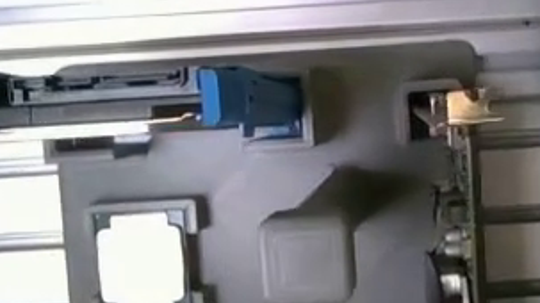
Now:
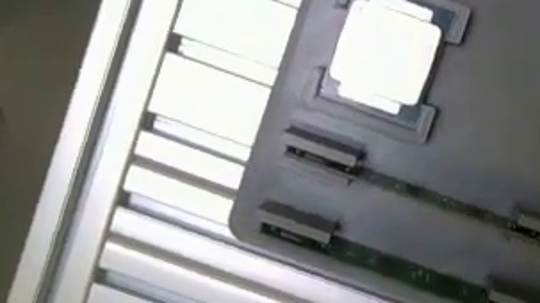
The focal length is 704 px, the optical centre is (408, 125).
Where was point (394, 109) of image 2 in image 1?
out of view
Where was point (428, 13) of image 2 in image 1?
[162, 217]
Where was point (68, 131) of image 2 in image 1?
out of view
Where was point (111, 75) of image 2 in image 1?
out of view
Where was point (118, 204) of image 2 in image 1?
out of view
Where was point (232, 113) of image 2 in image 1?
out of view
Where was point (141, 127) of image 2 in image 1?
out of view
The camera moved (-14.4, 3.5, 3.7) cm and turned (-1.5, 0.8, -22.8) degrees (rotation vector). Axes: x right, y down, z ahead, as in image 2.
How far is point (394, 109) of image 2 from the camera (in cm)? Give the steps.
Same point in image 1: out of view, so can't triangulate
Depth ≈ 31.4 cm
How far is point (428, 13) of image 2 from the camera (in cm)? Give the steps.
Same point in image 1: (162, 217)
Lens distortion: small
Corrected for the turn = (162, 217) rotated by (1.5, -0.8, 22.8) degrees = (139, 95)
Shift in x = 139 − 428 = -289 px
Pixels from centre = 139 − 408 = -269 px
Depth = (focal length × move right − pixels from centre × move ahead) ÷ shift = (704 × (-14.4) − (-269) × 3.7) ÷ (-289) = (-10137.6 − (-995.3)) ÷ (-289) = -9142.3 ÷ (-289) = 31.6 cm
